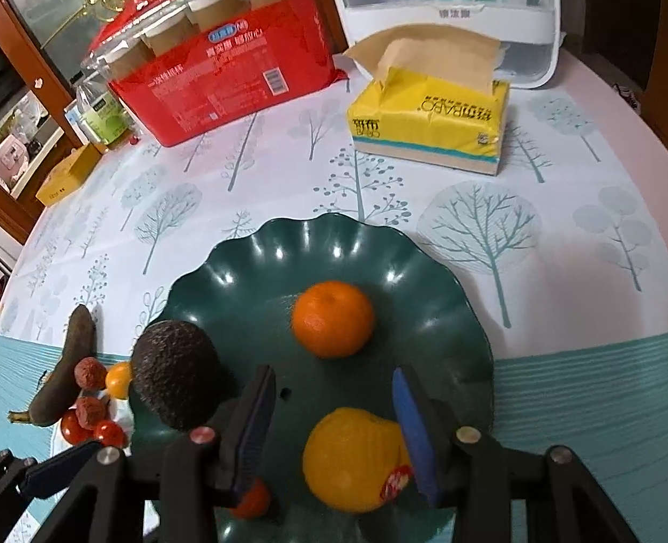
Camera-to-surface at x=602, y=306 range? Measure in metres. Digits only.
0.17
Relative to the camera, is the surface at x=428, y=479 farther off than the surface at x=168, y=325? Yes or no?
no
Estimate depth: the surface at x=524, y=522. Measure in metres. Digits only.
0.12
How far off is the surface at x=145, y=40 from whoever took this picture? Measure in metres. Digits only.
0.28
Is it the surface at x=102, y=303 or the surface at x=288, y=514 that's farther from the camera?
surface at x=102, y=303
